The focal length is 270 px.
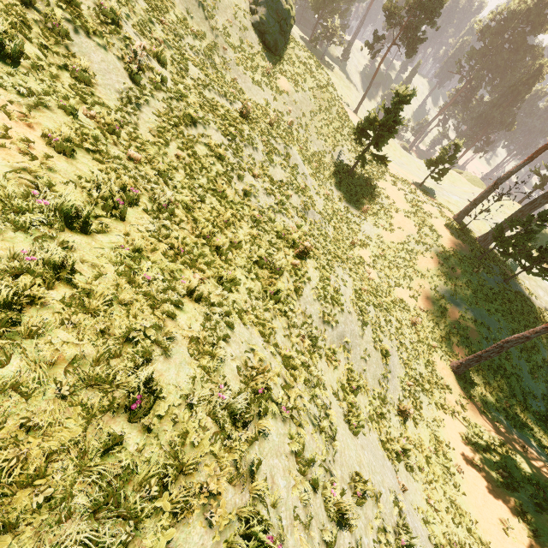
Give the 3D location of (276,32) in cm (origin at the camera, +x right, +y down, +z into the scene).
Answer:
(18, -2010, 2284)

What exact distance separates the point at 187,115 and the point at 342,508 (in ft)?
40.4

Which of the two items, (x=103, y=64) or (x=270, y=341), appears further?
(x=103, y=64)

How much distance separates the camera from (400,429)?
12.2 metres

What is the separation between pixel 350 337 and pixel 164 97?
11.8 meters

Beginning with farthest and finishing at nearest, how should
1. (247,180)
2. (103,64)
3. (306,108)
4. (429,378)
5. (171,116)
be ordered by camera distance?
(306,108) > (429,378) > (247,180) > (171,116) > (103,64)

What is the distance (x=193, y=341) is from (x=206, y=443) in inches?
54.9

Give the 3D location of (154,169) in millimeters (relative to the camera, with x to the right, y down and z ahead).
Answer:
(-3426, -2984, 7859)

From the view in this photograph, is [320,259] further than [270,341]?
Yes

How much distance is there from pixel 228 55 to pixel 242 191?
14.0m

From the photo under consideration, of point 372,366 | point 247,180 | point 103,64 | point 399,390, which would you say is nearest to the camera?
point 103,64

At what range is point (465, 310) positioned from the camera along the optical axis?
22.4m

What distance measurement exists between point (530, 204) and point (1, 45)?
3680 cm

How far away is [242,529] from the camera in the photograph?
2992 millimetres

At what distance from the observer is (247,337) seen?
5727 millimetres

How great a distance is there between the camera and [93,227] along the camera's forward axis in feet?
14.3

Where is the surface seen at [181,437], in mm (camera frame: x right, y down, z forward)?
(-1001, 1773, 2979)

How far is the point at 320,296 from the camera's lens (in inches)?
420

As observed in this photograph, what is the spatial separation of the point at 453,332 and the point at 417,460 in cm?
1263

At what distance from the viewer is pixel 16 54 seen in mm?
5508

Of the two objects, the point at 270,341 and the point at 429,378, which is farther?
the point at 429,378

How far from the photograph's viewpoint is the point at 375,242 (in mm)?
24000

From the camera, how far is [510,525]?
445 inches
